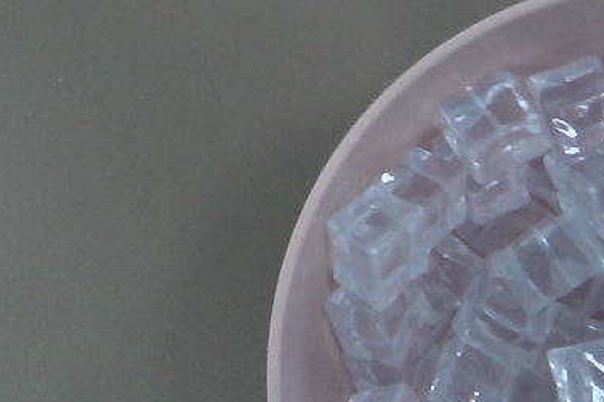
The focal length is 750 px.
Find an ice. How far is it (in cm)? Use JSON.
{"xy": [497, 133], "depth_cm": 21.5}
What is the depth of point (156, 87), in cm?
32.4
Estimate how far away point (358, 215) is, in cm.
20.4
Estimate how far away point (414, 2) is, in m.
0.299
